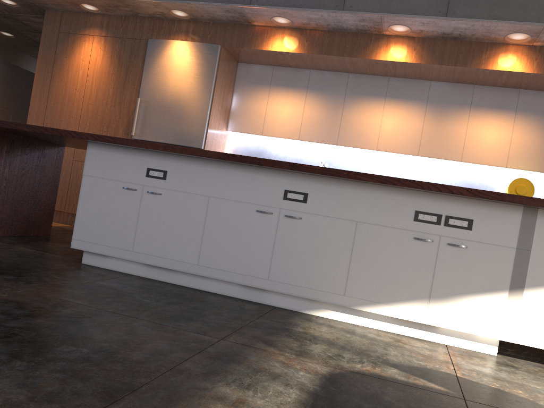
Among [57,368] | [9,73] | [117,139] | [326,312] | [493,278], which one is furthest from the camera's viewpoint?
[9,73]

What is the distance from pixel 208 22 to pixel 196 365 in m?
4.80

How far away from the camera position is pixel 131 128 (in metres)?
5.81

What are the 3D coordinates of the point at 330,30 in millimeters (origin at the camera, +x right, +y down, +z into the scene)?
(423, -2052, 5238)

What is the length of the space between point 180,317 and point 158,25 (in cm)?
449

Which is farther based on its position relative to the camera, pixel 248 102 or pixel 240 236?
pixel 248 102

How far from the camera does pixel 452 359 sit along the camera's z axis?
2567mm

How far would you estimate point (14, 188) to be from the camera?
13.9ft

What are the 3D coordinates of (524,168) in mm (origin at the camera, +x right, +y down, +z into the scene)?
(2590, -514, 5239)

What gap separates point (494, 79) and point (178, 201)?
376 centimetres

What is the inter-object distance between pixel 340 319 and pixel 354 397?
130 centimetres

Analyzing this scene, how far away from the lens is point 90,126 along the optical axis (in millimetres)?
5949

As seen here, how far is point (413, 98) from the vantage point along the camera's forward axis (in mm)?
5553

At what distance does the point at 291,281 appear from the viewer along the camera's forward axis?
3.10 m

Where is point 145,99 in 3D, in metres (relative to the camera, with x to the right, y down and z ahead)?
(-1.78, -1.39, 5.72)

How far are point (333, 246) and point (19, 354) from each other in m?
1.87

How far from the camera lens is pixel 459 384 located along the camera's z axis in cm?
217

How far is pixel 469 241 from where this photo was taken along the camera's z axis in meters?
2.84

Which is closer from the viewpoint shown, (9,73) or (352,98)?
(352,98)

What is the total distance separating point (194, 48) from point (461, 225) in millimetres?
4037

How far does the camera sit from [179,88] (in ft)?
18.4

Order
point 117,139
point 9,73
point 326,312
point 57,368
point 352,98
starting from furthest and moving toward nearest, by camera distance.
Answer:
point 9,73 → point 352,98 → point 117,139 → point 326,312 → point 57,368

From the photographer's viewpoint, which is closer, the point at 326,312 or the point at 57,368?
the point at 57,368
